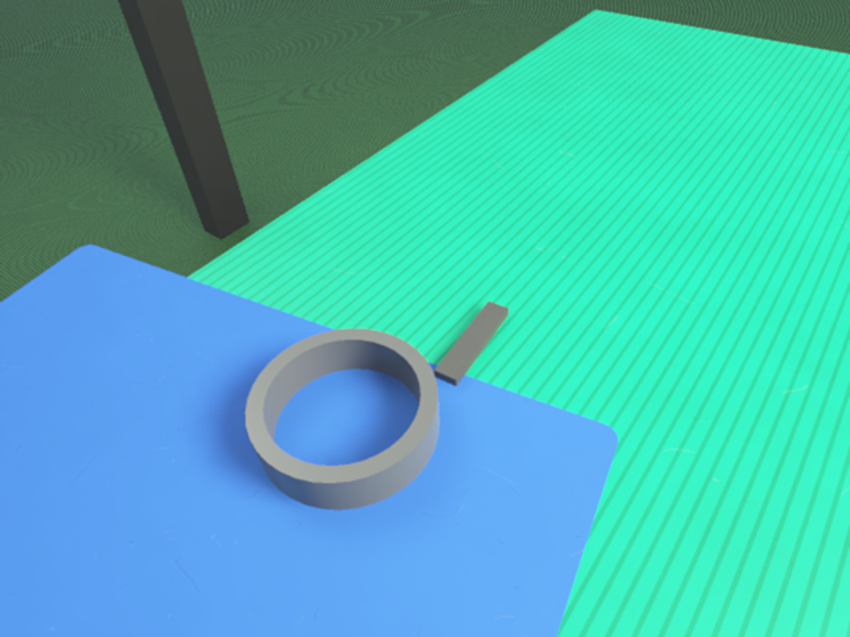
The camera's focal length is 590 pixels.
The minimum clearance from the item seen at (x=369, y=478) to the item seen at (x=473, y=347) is 8 mm.
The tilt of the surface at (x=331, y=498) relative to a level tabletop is 90°.
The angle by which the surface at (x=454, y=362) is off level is 0°.
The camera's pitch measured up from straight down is 45°.
